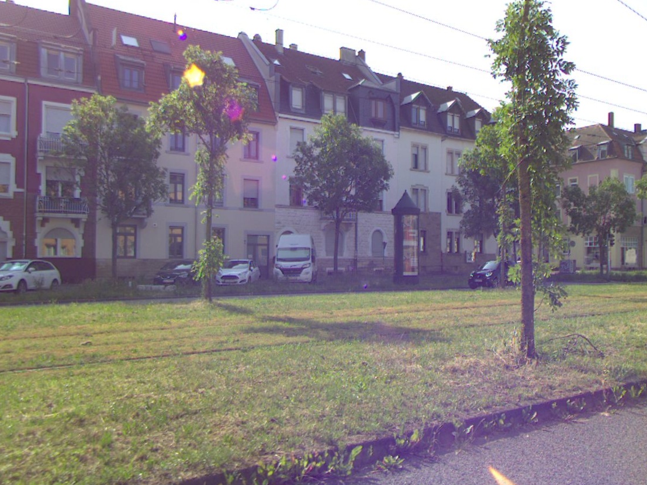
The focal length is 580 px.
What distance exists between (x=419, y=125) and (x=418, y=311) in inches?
1467

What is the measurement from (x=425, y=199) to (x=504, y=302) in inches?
1359

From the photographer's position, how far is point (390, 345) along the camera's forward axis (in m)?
7.71

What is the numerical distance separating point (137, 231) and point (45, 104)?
8549 millimetres

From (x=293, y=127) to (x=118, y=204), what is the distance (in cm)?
1805

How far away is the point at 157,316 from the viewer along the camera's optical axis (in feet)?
39.6

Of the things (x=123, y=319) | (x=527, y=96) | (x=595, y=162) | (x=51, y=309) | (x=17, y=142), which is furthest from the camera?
(x=595, y=162)

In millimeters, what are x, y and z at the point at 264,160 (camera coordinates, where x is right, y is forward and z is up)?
(-4159, 40774, 5543)

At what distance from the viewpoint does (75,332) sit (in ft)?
31.8

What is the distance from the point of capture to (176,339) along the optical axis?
893 centimetres

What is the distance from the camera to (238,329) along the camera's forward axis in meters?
10.0

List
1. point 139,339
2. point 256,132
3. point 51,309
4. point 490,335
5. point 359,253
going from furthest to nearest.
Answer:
point 359,253, point 256,132, point 51,309, point 139,339, point 490,335

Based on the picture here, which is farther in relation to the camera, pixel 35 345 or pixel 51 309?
pixel 51 309

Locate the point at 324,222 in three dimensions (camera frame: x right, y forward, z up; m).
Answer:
(0.09, 43.47, 1.45)

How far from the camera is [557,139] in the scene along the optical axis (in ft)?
22.6

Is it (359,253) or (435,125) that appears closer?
(359,253)

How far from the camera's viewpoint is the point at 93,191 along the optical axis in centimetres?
2807

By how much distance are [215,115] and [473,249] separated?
129 feet

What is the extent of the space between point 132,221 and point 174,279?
12.0 meters

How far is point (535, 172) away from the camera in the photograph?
7.24 metres

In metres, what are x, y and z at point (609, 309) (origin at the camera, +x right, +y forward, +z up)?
(6.37, 12.64, -1.44)

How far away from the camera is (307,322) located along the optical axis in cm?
1100

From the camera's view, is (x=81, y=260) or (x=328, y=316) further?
(x=81, y=260)
